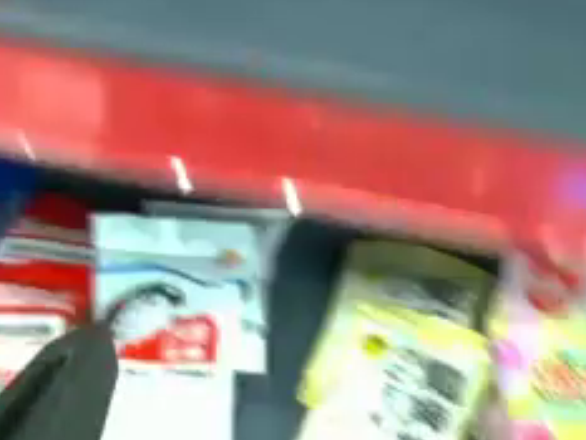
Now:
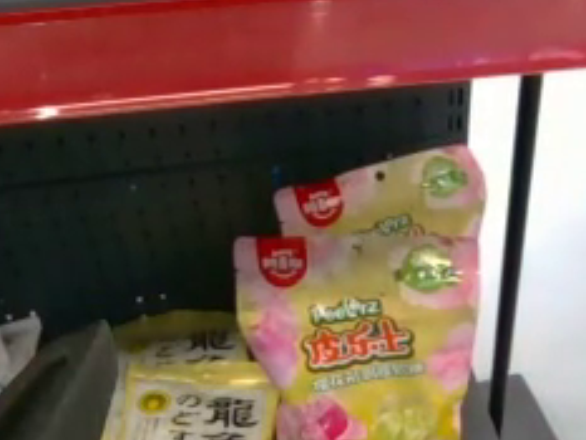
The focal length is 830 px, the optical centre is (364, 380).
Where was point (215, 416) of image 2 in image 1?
[427, 380]
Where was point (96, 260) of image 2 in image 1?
hidden
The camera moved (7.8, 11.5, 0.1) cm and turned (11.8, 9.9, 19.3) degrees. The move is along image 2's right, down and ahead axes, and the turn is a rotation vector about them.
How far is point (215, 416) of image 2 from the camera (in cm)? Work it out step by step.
In image 1: (427, 380)
Lens distortion: small
Without the rotation = (427, 380) rotated by (-11.8, -9.9, -19.3) degrees = (311, 554)
Disparity in y = 554 - 416 = 138 px
Pixels from centre = 554 - 380 = 174 px
Depth = (focal length * move down - pixels from centre * move ahead) / disparity = (830 * 11.5 - 174 * 0.1) / 138 = (9545 - 17.4) / 138 = 9527.6 / 138 = 69.0 cm
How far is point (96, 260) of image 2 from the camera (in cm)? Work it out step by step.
In image 1: hidden, so can't triangulate
Depth ≈ 75.7 cm
